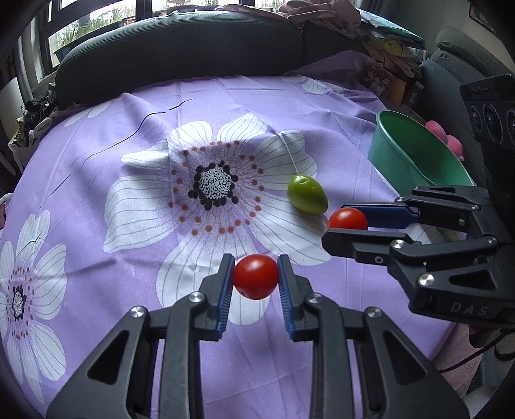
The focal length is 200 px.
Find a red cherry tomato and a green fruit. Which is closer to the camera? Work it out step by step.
Red cherry tomato: at (256, 274), depth ~ 10.2 cm
Green fruit: at (306, 194), depth ~ 17.9 cm
Depths: 10.2 < 17.9
Closer: red cherry tomato
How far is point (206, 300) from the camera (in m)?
0.075
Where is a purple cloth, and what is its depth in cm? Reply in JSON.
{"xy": [108, 228], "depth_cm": 13.2}
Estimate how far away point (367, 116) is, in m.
0.327
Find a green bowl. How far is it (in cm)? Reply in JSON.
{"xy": [419, 159], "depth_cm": 26.3}
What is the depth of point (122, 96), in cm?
30.7
